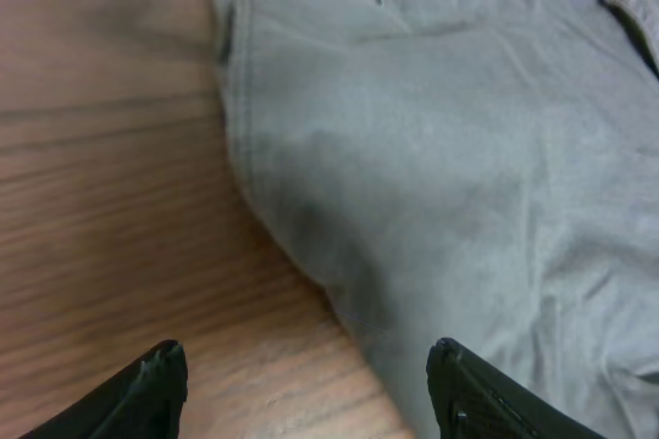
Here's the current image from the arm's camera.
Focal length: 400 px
How far do I need to slide sideways to line up with the grey cloth at (461,133)? A rough figure will do. Say it as you would aloud.
Seventy-two millimetres right

Forward distance along the gripper's pointing direction, fingertips to the grey cloth at (461,133)? A rough figure will do. Say it as you would aloud.
One hundred fourteen millimetres

Vertically, in the gripper's view, how far is the grey cloth at (461,133) from the jaws' center line? A rough figure will do. Say it as you would aloud.
Twenty-seven millimetres up

